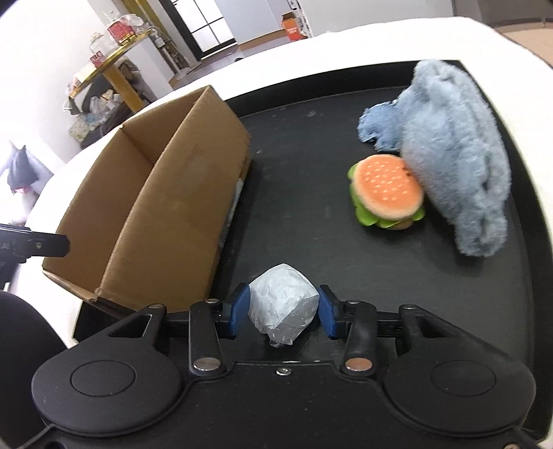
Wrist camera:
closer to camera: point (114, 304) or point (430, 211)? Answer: Point (114, 304) is closer to the camera.
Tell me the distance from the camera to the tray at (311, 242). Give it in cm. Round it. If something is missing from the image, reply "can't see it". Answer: Depth: 20 centimeters.
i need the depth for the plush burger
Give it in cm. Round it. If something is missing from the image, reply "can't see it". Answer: Close to 16 centimeters.
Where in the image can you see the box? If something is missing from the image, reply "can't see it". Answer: (166, 221)
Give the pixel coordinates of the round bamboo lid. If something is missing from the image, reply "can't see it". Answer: can't see it
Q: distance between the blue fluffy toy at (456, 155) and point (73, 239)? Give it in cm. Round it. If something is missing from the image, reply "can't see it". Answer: Just about 33 centimeters.
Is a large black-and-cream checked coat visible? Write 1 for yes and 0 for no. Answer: 0
